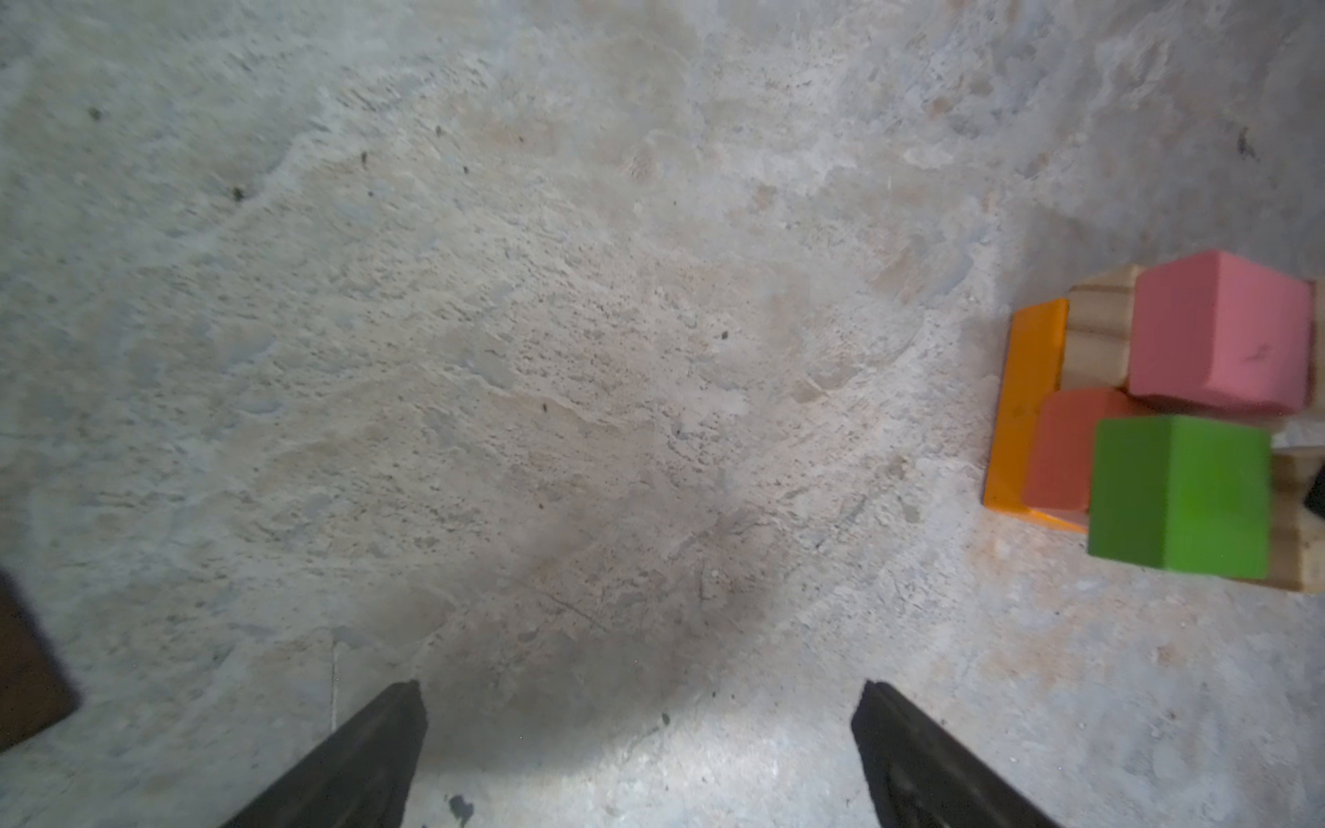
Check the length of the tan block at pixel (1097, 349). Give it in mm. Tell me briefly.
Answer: Physically, the tan block at pixel (1097, 349) is about 29mm in length.
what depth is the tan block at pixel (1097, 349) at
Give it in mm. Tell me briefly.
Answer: Measured from the camera, the tan block at pixel (1097, 349) is 120mm away.
